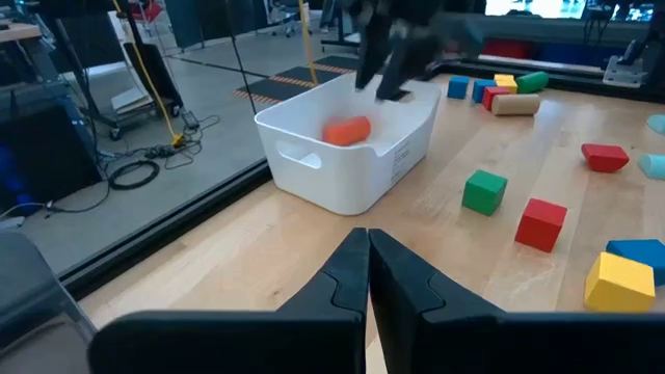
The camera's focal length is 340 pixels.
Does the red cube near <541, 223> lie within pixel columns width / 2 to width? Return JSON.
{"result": "yes"}
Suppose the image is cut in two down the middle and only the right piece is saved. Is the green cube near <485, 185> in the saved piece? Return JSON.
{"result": "yes"}
